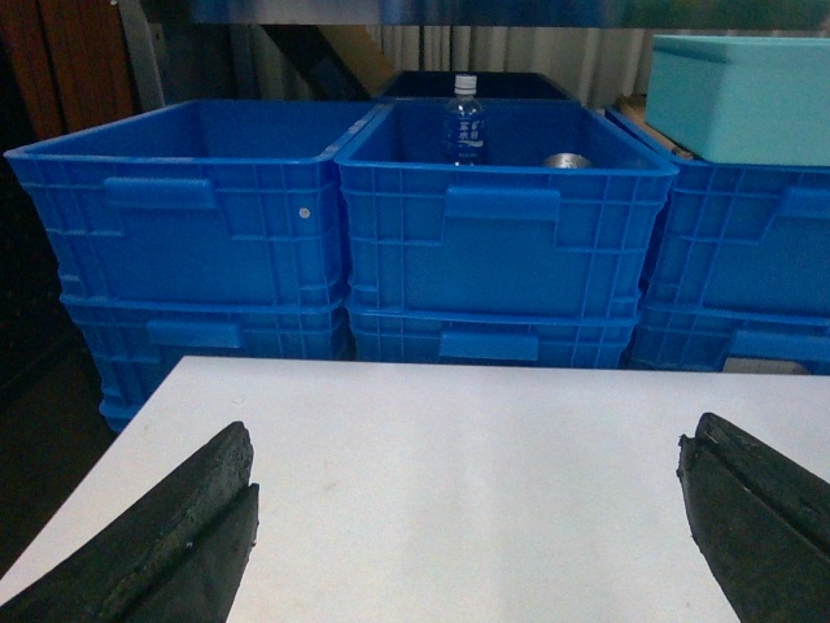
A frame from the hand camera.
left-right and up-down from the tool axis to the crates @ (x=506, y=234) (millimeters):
right: 69 / down: 111
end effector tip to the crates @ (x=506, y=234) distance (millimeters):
425
